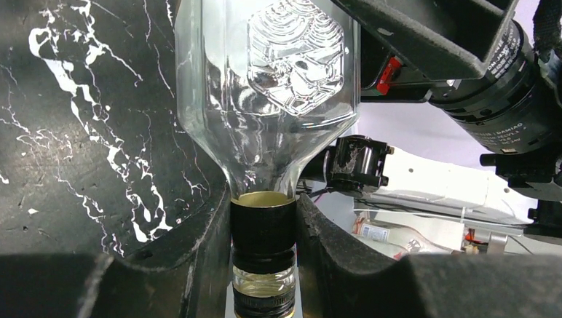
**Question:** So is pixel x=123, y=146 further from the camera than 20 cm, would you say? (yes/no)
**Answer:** Yes.

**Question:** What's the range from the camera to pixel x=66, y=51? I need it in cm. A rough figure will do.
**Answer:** About 23 cm.

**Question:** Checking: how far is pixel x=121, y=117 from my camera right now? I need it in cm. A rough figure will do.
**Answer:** About 27 cm.

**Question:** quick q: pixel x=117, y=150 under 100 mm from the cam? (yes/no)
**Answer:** No.

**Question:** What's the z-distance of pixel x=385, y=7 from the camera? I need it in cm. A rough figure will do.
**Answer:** About 10 cm.

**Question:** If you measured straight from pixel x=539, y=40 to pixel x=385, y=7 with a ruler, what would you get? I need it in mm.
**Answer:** About 137 mm.

